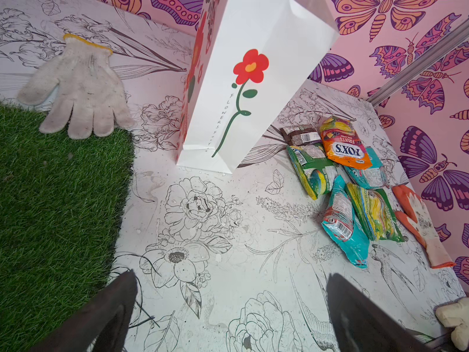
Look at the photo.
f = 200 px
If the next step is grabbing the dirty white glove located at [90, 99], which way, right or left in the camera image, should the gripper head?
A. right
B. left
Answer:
B.
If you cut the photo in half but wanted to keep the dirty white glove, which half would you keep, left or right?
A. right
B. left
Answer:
B.
